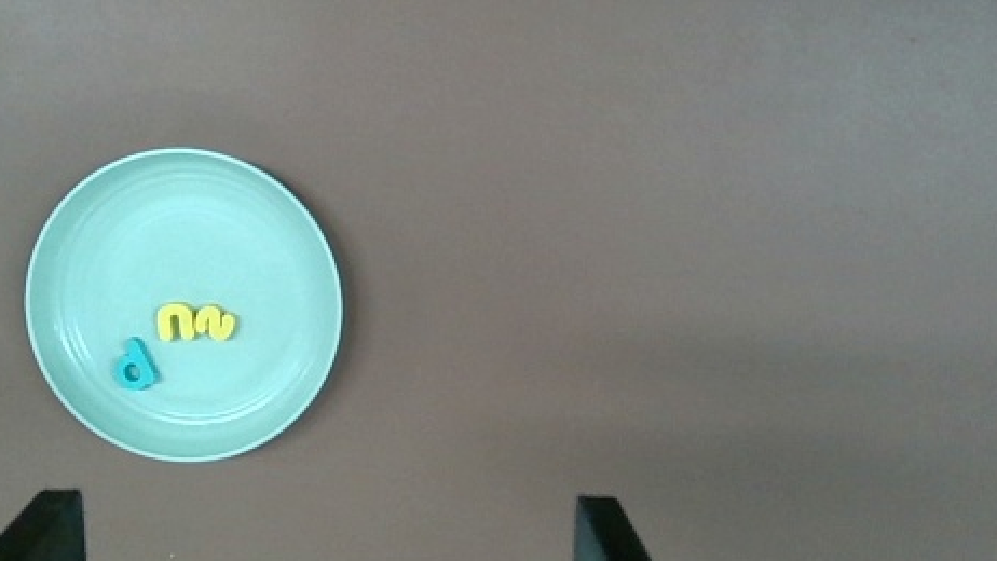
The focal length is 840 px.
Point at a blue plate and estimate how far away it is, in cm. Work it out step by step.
Location: (186, 227)
Opposite edges: (26, 305), (342, 305)
Span in the image = 342 - 26 = 316 px
Physical span ≈ 19.8 cm
Distance = focal length × physical span / span in the image = 840 × 19.8 / 316 = 52.6 cm
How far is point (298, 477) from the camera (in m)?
0.552
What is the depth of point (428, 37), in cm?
52.5
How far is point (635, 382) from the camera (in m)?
0.541
